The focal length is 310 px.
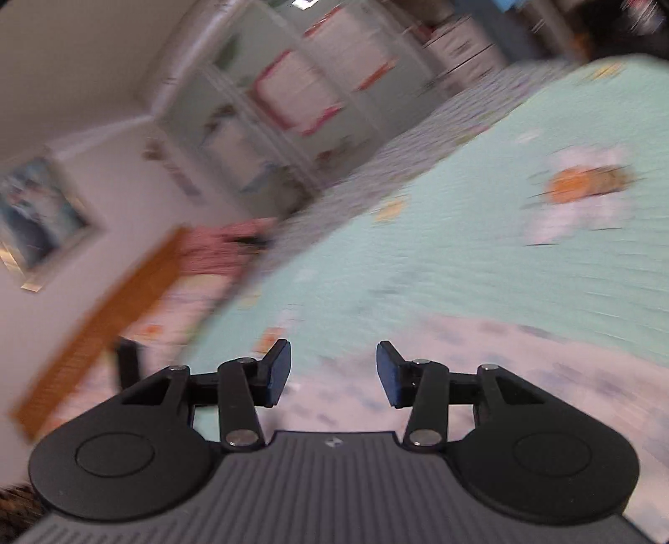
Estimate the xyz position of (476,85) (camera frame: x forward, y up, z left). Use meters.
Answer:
(1.029, 0.778, -0.584)

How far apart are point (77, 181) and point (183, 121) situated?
1145mm

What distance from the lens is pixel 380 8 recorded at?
5.059ft

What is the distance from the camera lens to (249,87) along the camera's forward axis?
6.818ft

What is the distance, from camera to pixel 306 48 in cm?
182.2

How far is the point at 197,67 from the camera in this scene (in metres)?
2.02

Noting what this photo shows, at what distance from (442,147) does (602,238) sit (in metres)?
0.62

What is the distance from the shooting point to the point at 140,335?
106.6 centimetres

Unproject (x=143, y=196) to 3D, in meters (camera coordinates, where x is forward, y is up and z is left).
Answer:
(2.018, 0.596, 1.484)

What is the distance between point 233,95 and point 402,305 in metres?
2.49

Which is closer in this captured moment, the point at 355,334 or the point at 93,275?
the point at 355,334

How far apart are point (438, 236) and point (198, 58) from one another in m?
2.65

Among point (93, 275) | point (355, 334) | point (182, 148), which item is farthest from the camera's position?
point (182, 148)

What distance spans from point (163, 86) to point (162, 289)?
193.8 centimetres

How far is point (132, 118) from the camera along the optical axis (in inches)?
85.29

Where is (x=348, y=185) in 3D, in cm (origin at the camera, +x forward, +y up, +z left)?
(125.8, 36.4, -5.2)

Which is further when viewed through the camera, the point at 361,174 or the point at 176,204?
the point at 176,204

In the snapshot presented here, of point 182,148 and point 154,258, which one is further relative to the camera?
point 182,148

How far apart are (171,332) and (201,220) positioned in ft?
4.89

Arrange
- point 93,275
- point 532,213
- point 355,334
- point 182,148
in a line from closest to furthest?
point 532,213 < point 355,334 < point 93,275 < point 182,148

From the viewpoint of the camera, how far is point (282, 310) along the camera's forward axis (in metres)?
0.66

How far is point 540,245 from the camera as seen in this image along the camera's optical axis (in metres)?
0.25

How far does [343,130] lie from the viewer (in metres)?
2.15
